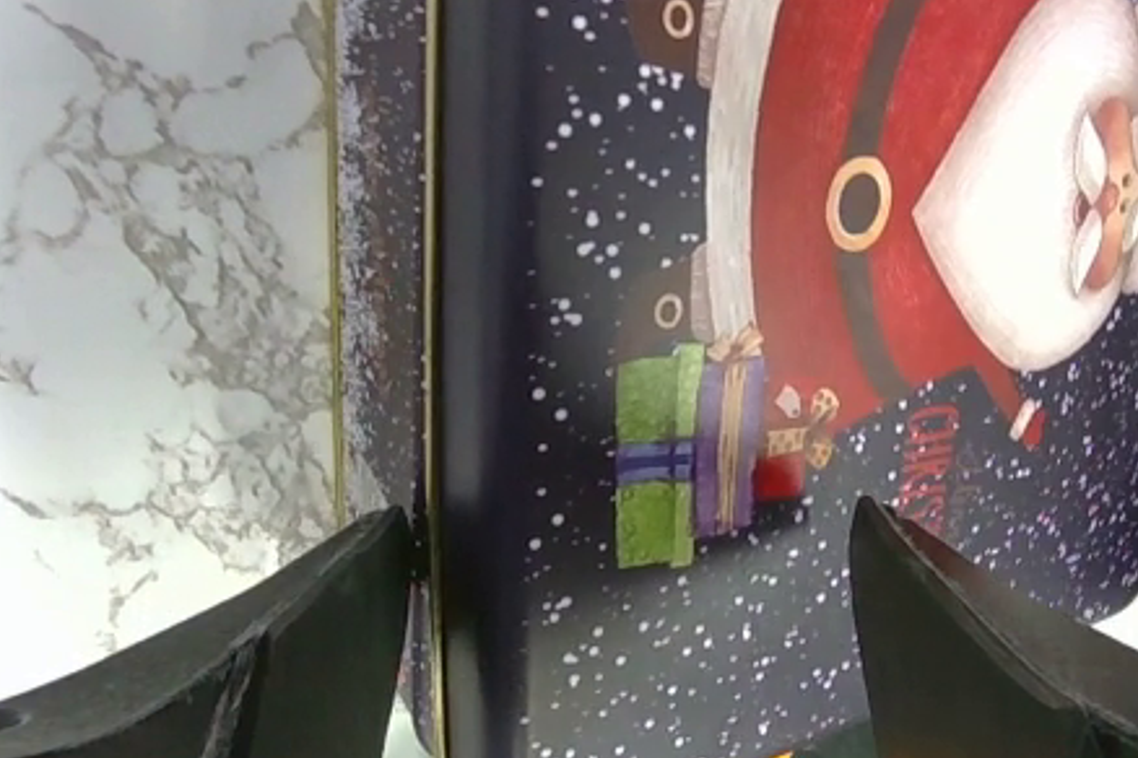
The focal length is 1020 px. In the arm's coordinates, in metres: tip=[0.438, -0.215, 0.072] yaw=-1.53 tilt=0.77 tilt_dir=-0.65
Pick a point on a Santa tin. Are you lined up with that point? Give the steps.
Santa tin: at (967, 141)
Spot straight below the gripper: (627, 532)
Error right in the picture ≈ 0.055 m
Error up in the picture ≈ 0.054 m
Picture right, in the arm's axes = (cos(yaw), sin(yaw)) = (cos(-1.53), sin(-1.53)) = (0.041, -0.999)
Picture up, in the arm's axes = (-sin(yaw), cos(yaw)) = (0.999, 0.041)
Move = error right · picture right + error up · picture up = 0.055 · (0.041, -0.999) + 0.054 · (0.999, 0.041) = (0.056, -0.053) m
New position = tip + move = (0.438, -0.215) + (0.056, -0.053) = (0.494, -0.268) m
Distance to move = √(0.056² + (-0.053)²) = 0.077 m
Lined up (within 0.02 m)? 0.077 ≥ 0.02, so no
